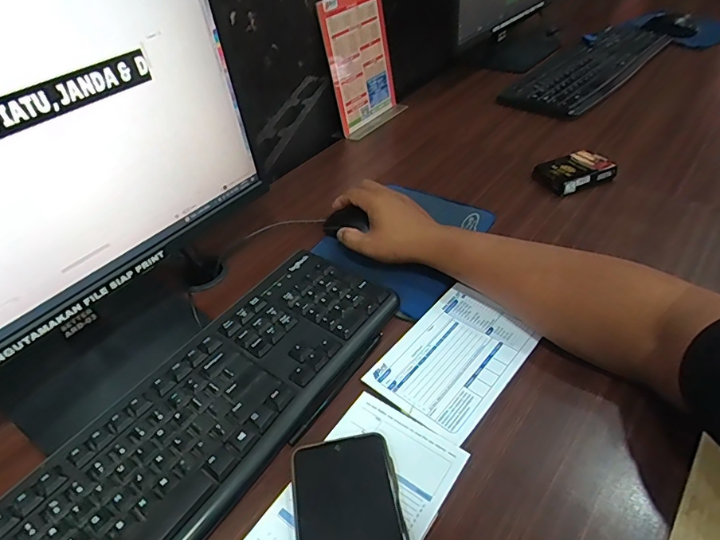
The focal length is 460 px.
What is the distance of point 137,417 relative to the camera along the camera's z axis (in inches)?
16.13

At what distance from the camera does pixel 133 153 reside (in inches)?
17.23

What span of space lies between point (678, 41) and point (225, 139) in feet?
3.579

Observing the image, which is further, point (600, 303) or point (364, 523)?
point (600, 303)

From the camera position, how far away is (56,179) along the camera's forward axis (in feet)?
1.317

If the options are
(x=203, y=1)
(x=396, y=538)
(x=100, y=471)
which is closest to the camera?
(x=396, y=538)

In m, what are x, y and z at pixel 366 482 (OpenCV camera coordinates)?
(0.005, 0.161, 0.352)

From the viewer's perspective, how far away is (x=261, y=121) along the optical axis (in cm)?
71.5

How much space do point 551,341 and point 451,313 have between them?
10.1cm

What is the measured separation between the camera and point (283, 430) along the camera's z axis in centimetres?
39.4

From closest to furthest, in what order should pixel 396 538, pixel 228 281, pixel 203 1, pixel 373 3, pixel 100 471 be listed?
pixel 396 538 < pixel 100 471 < pixel 203 1 < pixel 228 281 < pixel 373 3

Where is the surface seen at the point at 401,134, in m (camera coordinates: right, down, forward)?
(0.076, -0.252, 0.862)

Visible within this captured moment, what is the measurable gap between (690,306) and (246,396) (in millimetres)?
378

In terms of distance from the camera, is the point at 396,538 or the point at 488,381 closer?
the point at 396,538

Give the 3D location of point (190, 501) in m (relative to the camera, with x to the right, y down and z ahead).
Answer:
(-0.129, 0.177, 0.355)

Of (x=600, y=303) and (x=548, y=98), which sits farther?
(x=548, y=98)

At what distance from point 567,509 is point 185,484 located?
0.291 m

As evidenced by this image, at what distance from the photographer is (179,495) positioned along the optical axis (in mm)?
357

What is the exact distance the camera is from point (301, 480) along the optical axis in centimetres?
35.7

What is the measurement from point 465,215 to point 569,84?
462mm

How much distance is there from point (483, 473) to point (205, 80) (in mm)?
441

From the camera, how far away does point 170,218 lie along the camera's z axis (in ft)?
1.579

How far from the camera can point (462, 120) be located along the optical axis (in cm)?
84.6
